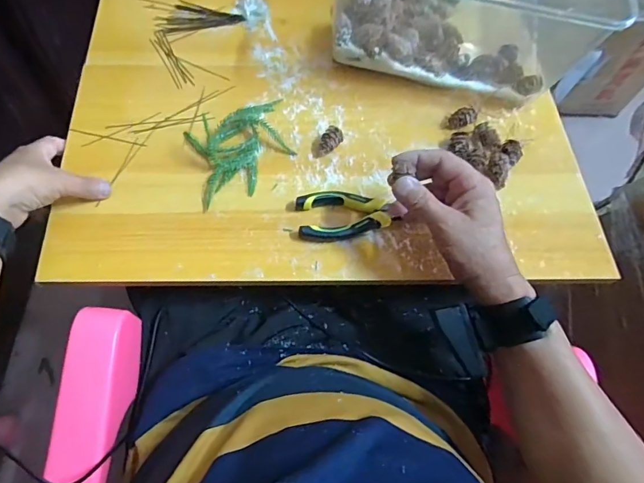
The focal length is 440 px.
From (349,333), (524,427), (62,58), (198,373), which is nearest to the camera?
(524,427)

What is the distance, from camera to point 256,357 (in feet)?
1.49

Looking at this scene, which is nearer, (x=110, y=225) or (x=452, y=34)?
(x=110, y=225)

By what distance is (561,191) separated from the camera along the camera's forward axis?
532mm

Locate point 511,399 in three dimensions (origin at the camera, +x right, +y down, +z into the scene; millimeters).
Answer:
(159, 134, 401)

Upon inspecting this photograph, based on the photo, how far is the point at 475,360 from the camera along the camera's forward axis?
0.42 meters

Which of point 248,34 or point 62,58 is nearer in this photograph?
point 248,34

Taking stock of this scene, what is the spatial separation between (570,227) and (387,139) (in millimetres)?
217

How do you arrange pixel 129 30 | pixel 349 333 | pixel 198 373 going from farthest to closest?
1. pixel 129 30
2. pixel 349 333
3. pixel 198 373

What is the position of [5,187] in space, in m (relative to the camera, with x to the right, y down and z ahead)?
(-0.287, -0.049, 0.366)

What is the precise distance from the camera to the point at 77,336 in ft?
1.29

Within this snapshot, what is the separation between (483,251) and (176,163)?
330 mm

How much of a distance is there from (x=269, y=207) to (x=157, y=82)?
0.744 ft

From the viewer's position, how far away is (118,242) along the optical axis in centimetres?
43.6

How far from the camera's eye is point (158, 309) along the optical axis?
18.44 inches

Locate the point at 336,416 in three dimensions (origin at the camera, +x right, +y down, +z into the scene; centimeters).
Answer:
(0.9, 13.2, 34.0)

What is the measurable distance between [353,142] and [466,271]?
0.692 feet

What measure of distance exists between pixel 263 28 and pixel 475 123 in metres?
0.30

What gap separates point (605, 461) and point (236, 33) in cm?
59.2

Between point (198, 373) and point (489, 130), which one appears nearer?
point (198, 373)

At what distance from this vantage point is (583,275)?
1.608ft

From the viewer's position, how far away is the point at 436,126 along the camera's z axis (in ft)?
1.82

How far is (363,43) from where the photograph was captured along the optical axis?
53.6cm
